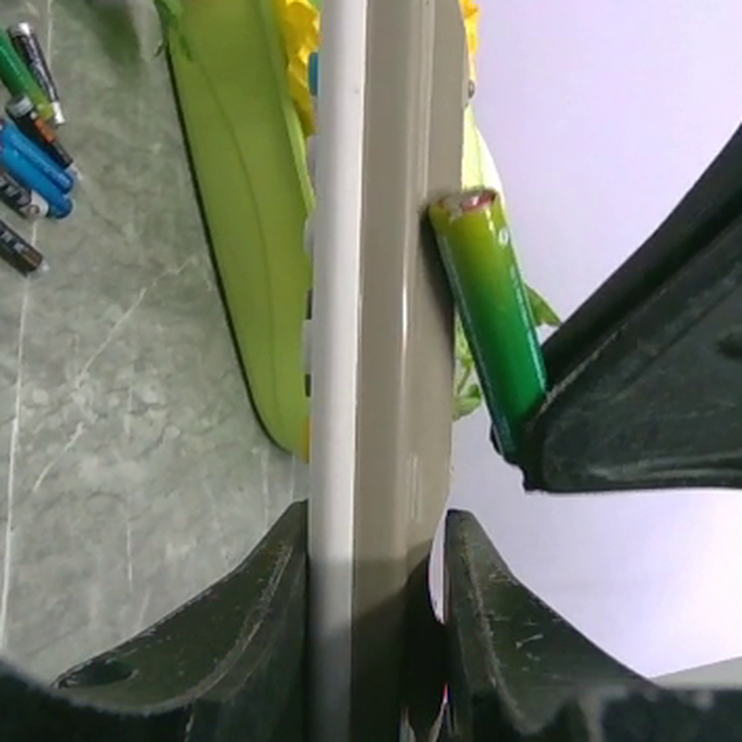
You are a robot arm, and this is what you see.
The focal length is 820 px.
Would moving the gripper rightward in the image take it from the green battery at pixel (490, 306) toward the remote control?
No
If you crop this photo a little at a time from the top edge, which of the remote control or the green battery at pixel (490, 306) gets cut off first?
The green battery
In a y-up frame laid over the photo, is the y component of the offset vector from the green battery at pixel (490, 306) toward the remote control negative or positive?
Negative
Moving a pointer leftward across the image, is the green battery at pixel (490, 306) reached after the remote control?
No
